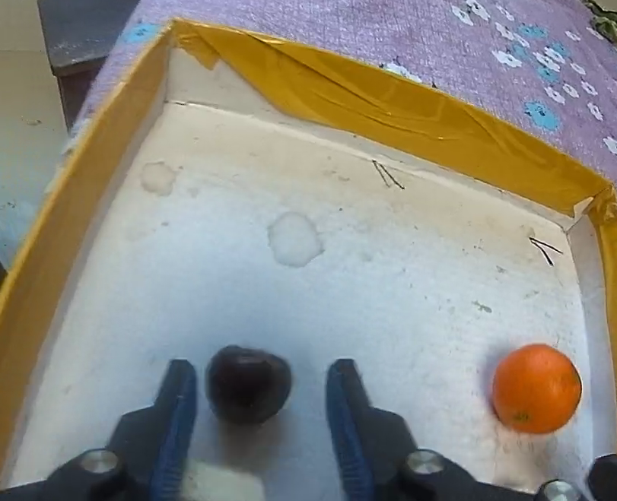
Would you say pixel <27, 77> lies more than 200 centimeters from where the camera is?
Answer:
No.
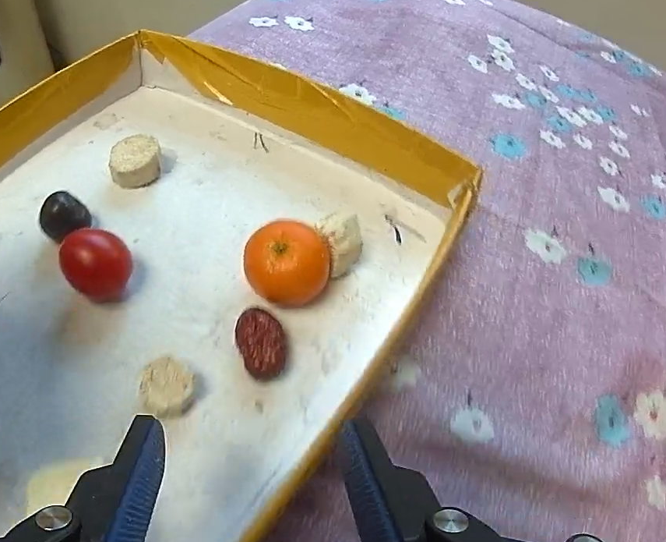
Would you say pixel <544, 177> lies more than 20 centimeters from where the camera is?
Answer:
Yes.
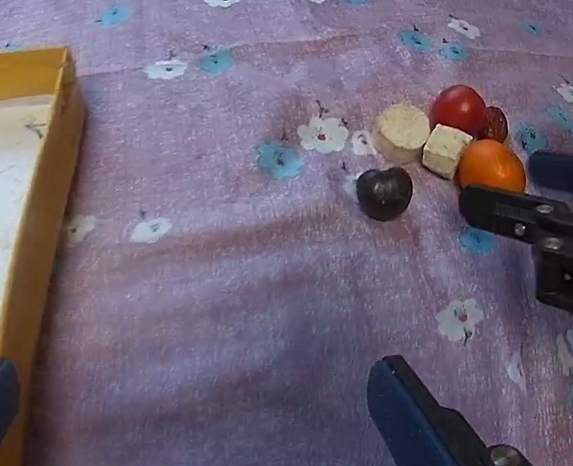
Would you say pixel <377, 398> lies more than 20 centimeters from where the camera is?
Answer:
No.
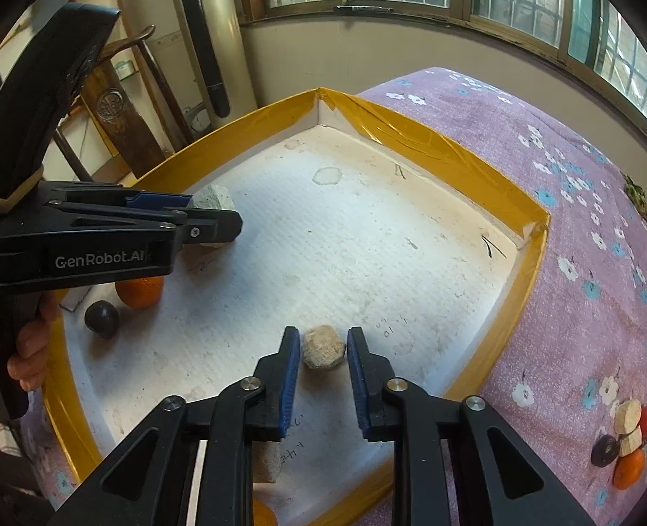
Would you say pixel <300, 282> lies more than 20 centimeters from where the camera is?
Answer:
No.
